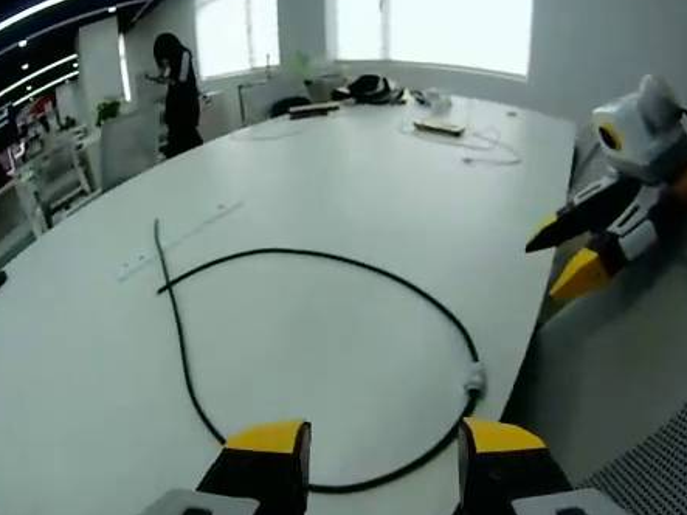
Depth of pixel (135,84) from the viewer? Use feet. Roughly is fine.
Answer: About 14 feet from the camera.
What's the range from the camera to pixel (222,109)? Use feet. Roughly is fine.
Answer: Around 10 feet.
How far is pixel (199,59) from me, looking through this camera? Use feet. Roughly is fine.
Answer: Close to 11 feet.
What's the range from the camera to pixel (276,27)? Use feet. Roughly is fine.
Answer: Roughly 8 feet from the viewpoint.
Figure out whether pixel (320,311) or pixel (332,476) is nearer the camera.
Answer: Pixel (332,476) is closest.
